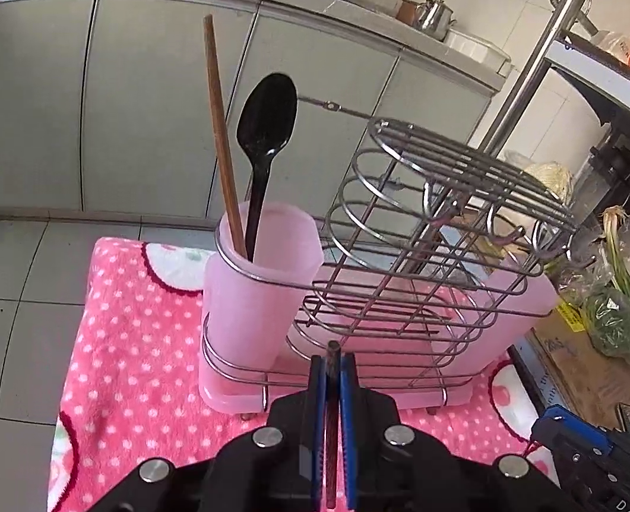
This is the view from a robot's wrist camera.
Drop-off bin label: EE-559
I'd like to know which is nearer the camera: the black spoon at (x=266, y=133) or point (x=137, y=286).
black spoon at (x=266, y=133)
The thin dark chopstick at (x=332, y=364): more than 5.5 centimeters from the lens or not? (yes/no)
yes
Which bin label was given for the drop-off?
EE-559
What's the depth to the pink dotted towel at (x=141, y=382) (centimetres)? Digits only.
27.2
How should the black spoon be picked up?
Gently, by its handle
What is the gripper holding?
It is holding a thin, dark stick that looks like a chopstick.
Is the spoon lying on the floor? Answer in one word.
No
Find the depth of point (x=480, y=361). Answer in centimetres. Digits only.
30.7
